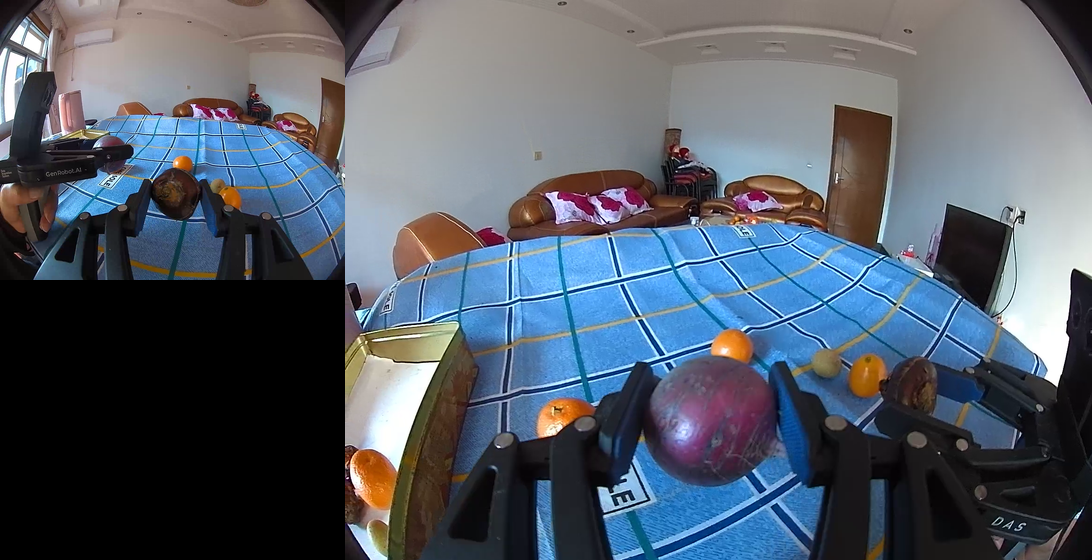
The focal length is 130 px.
how far away is the point at [156, 64] from the camera in this shot
Use centimetres.
Answer:
235 cm
the point at [150, 68] further than 100 cm from cam
Answer:
yes
What is the depth value of the brown dried fruit at pixel [175, 197] in centimetres?
Answer:
10 cm
Work out which of the point at [136, 118] and the point at [60, 160] is closer to the camera.
Answer:
the point at [60, 160]
What depth would a depth sensor at the camera report for the point at [198, 71] in centimetres?
Answer:
277 cm
Looking at this photo, what's the depth of the point at [280, 120] in centimetres?
Answer:
242 cm
What distance is the point at [204, 86] from the camera at in centimetres?
Answer:
297 cm
